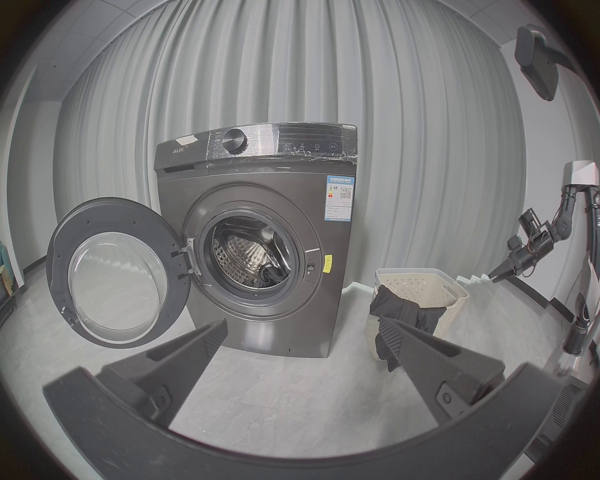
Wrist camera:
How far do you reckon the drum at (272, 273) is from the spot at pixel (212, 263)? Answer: Approx. 0.216 m
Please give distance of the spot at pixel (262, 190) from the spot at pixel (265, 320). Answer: Approx. 0.443 m
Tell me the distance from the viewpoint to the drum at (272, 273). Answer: Approx. 0.575 m
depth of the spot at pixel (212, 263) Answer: Approx. 0.528 m
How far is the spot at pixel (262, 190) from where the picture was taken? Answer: Approx. 0.397 m
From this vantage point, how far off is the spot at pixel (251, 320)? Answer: Approx. 0.543 m
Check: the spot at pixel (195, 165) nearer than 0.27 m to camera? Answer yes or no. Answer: No
